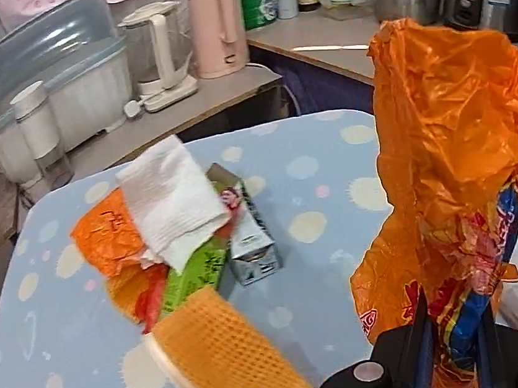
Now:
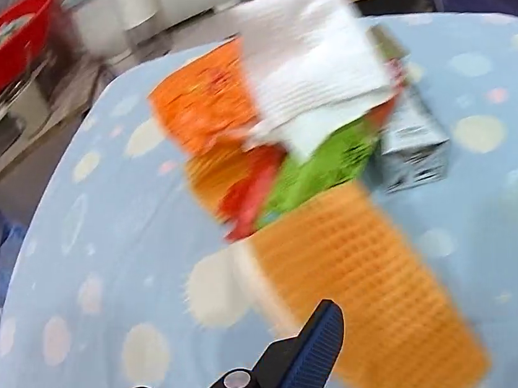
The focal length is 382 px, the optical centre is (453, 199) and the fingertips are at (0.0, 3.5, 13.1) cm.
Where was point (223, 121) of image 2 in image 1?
[124, 250]
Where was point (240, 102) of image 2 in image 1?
[132, 236]
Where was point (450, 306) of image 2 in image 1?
[291, 362]
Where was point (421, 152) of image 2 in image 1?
[257, 254]
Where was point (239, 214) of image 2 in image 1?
[147, 315]
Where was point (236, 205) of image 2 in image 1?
[144, 309]
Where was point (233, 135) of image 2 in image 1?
[132, 259]
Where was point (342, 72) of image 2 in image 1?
[192, 207]
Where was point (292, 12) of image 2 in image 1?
[154, 168]
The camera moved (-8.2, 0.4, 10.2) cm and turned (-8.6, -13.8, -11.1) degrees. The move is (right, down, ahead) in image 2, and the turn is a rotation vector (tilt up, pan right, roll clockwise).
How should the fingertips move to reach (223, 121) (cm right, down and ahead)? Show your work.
Same point in image 1: (124, 250)
Lens distortion: too large to triangulate
Depth ≈ 22.3 cm
Right of the camera ≈ -15.7 cm
Down from the camera ≈ -5.4 cm
From the fingertips = (right, down, depth) - fingertips = (-15.7, -5.4, 22.3) - (0.0, 3.5, 13.1) = (-15.7, -8.9, 9.2) cm
Would the fingertips close on that exact spot? no
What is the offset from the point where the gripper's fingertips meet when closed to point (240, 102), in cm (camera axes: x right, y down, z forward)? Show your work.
Same point in image 1: (132, 236)
Lens distortion: too large to triangulate
Depth ≈ 22.7 cm
Right of the camera ≈ -14.7 cm
Down from the camera ≈ -6.7 cm
From the fingertips = (right, down, depth) - fingertips = (-14.7, -6.7, 22.7) - (0.0, 3.5, 13.1) = (-14.7, -10.2, 9.6) cm
Would the fingertips close on that exact spot? no
